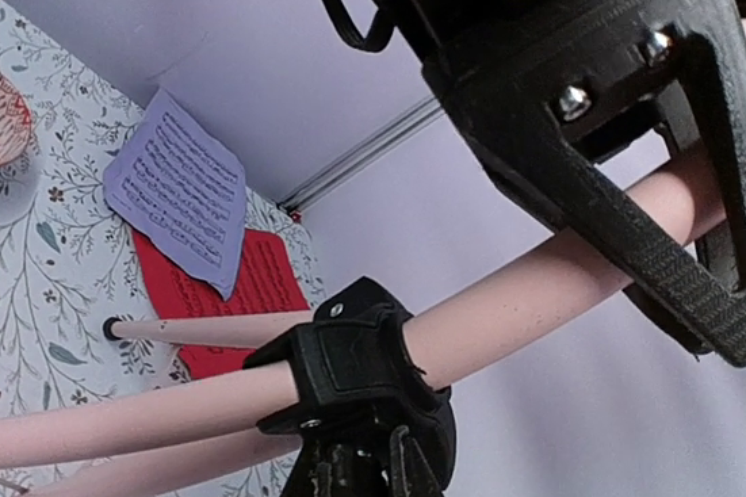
- To reach the black leg collar located at (x=354, y=364) starting at the pink pole located at (x=530, y=297), which would be the wrong way to move in the image, right or left?
= right
- To wedge a folded napkin into the gap between the pink pole located at (x=530, y=297) and the black leg collar located at (x=354, y=364), which side of the pink pole located at (x=530, y=297) should it go against, from the camera's view: left or right?
= left
